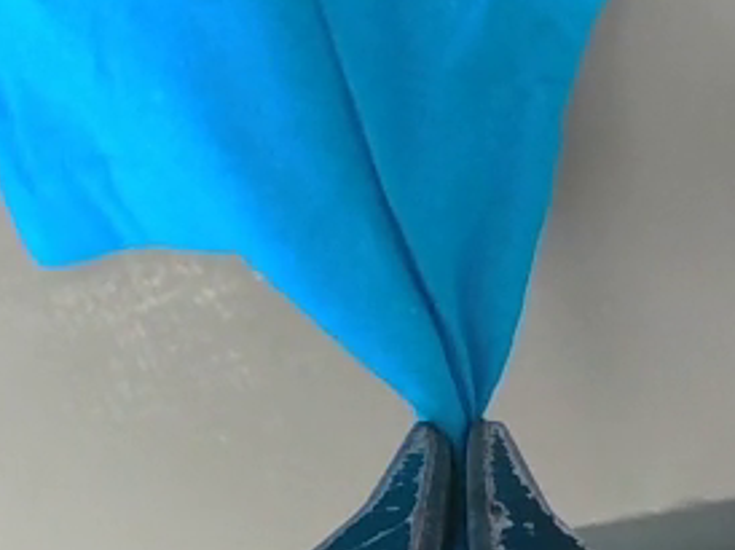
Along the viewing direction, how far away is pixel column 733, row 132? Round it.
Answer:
8 inches
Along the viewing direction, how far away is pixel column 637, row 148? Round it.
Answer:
8 inches
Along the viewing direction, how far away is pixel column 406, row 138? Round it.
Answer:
8 inches
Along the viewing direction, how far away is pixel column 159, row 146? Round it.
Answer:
9 inches
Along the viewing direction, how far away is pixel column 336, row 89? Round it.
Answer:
8 inches
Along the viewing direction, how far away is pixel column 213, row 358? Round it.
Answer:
10 inches
